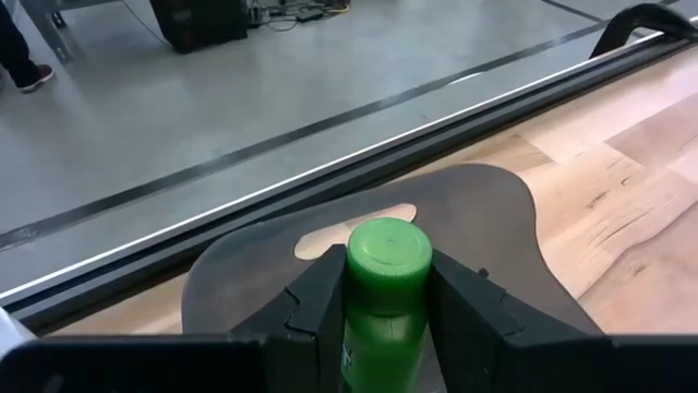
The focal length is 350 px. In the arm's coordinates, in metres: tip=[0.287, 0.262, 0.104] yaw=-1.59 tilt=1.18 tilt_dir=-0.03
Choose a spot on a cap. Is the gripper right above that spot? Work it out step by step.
Cap: pixel (388, 253)
Where the gripper would land: (384, 260)
Error right in the picture ~ -0.001 m
Error up in the picture ~ -0.009 m
Picture right, in the arm's axes = (cos(yaw), sin(yaw)) = (cos(-1.59), sin(-1.59)) = (-0.019, -1.000)
Picture up, in the arm's axes = (-sin(yaw), cos(yaw)) = (1.000, -0.019)
Move = error right * picture right + error up * picture up = -0.001 * (-0.019, -1.000) + (-0.009) * (1.000, -0.019) = (-0.009, 0.001) m
Goal = tip + move = (0.287, 0.262) + (-0.009, 0.001) = (0.278, 0.263) m
Distance to move = sqrt((-0.009)**2 + 0.001**2) = 0.009 m
Lined up (within 0.02 m)? 0.009 < 0.02, so yes
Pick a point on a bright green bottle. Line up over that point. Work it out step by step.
Bright green bottle: pixel (387, 327)
Where the gripper would land: (384, 260)
Error right in the picture ~ -0.001 m
Error up in the picture ~ -0.021 m
Picture right, in the arm's axes = (cos(yaw), sin(yaw)) = (cos(-1.59), sin(-1.59)) = (-0.019, -1.000)
Picture up, in the arm's axes = (-sin(yaw), cos(yaw)) = (1.000, -0.019)
Move = error right * picture right + error up * picture up = -0.001 * (-0.019, -1.000) + (-0.021) * (1.000, -0.019) = (-0.021, 0.001) m
Goal = tip + move = (0.287, 0.262) + (-0.021, 0.001) = (0.266, 0.263) m
Distance to move = sqrt((-0.021)**2 + 0.001**2) = 0.021 m
Lined up before moving (within 0.02 m)? 0.021 >= 0.02, so no
